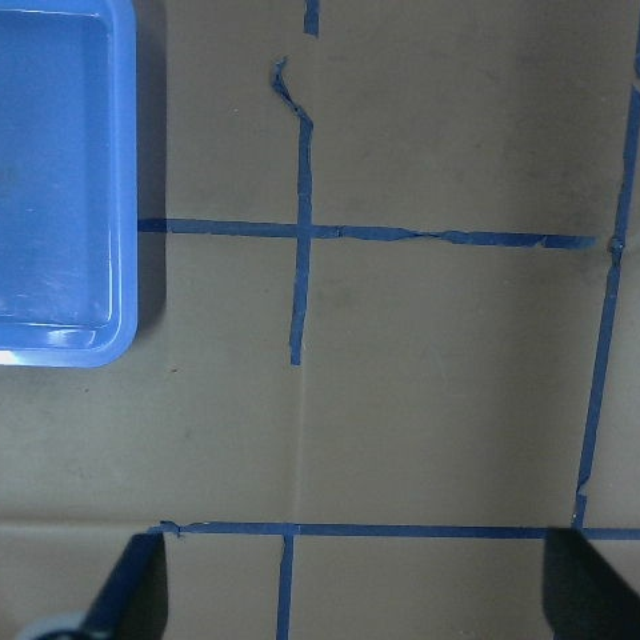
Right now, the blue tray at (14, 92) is 406 millimetres from the gripper tips.
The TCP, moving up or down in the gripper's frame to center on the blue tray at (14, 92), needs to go 191 millimetres up.
